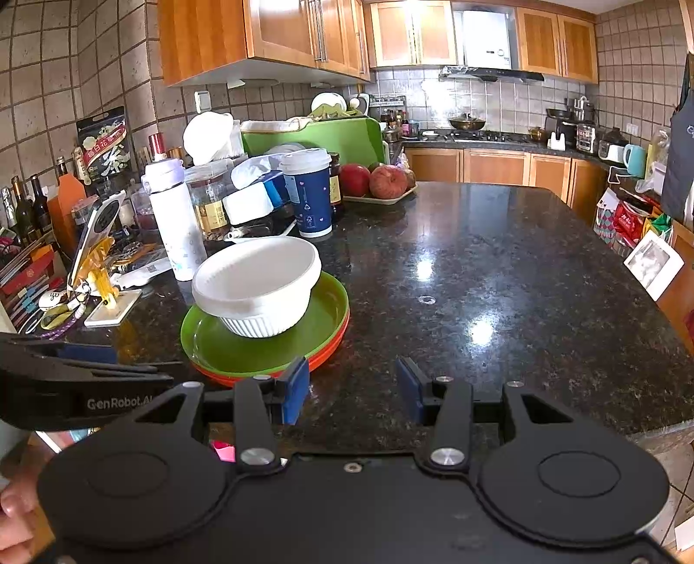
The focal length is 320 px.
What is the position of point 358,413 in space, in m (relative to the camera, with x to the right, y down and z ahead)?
(0.002, 0.107, 0.255)

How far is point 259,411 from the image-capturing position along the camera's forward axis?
0.073 m

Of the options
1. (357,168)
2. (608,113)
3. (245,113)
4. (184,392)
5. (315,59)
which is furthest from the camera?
(608,113)

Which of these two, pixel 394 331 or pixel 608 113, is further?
pixel 608 113

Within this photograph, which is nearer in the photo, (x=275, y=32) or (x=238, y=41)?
(x=238, y=41)

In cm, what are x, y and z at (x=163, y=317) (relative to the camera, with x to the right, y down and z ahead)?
(-27.3, 4.5, 40.1)

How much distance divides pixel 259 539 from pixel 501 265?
46.2 centimetres

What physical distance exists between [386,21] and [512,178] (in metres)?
1.807

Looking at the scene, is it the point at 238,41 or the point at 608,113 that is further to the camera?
the point at 608,113

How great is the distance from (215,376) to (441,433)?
25.9cm

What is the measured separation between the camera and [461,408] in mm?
74

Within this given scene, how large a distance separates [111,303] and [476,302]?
0.549 meters

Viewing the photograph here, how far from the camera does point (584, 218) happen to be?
8.056 feet

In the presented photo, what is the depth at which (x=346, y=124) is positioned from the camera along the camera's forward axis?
2.478ft

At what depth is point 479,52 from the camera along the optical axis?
2.131 m

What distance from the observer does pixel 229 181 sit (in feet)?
1.861

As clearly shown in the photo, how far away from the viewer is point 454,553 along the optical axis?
0.033m

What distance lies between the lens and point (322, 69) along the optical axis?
1.296 m

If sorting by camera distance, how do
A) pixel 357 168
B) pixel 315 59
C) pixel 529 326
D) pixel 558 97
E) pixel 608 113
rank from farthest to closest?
pixel 558 97, pixel 608 113, pixel 315 59, pixel 357 168, pixel 529 326

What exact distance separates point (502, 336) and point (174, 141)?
1120mm

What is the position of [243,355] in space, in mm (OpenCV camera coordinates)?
(-115, 72, 312)

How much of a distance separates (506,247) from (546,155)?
2.490 meters

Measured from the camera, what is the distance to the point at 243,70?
906mm
